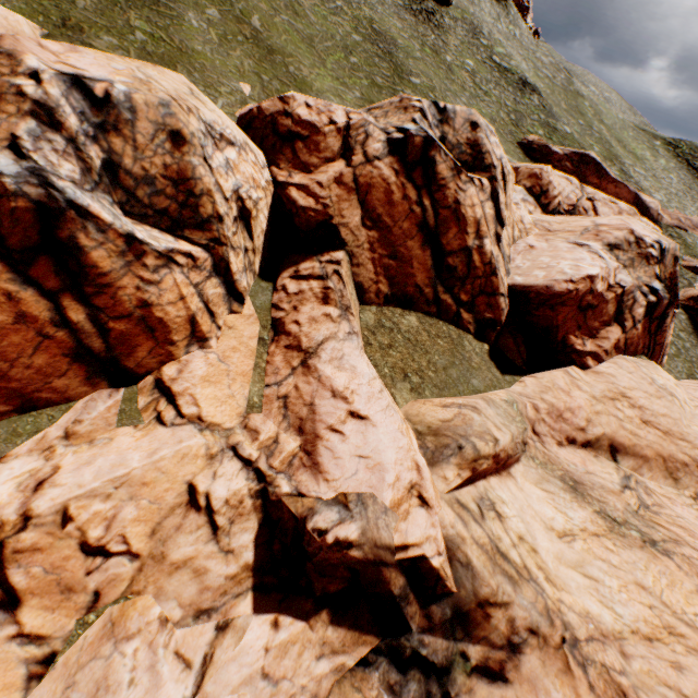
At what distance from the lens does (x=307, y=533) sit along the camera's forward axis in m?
9.77

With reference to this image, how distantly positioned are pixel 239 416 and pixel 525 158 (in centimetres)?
4005

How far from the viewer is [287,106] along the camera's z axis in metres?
16.6

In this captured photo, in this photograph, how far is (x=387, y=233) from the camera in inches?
683

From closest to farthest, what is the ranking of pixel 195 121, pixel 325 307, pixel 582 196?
pixel 195 121, pixel 325 307, pixel 582 196

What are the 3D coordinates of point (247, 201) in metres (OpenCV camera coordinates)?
(-4.13, -5.98, 14.13)

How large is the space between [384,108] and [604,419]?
19.9 meters

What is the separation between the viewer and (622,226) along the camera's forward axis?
23.3 m

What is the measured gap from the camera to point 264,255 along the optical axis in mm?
16453

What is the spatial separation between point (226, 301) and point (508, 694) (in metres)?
15.0

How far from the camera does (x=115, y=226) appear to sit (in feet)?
32.3

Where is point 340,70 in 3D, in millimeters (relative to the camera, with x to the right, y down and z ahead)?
(-693, -23591, 29547)

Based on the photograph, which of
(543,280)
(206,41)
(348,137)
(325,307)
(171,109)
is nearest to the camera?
(171,109)

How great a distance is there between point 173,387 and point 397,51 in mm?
40882

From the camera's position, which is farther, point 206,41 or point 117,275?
point 206,41

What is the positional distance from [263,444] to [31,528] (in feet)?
19.3

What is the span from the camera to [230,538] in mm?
10305

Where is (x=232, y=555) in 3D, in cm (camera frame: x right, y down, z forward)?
(-338, 601, 1016)

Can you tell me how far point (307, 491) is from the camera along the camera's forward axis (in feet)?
35.0

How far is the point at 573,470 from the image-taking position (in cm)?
1584

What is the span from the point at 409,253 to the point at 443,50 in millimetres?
38567

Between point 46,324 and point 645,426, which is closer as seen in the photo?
point 46,324

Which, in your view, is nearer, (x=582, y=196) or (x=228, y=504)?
(x=228, y=504)
